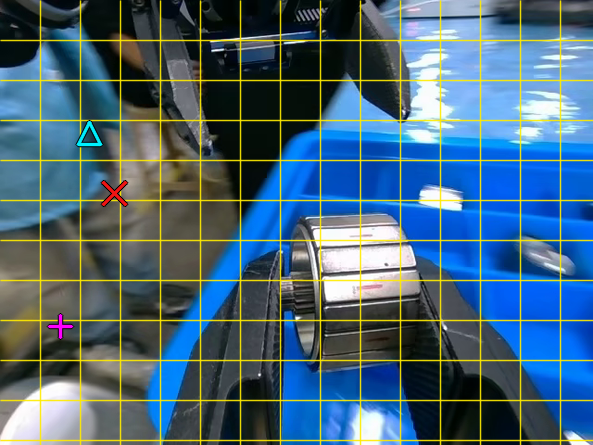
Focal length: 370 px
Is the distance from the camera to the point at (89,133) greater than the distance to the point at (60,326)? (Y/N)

N

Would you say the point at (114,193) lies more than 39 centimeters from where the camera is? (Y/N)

Y

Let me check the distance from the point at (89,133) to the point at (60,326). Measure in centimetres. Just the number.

49.0

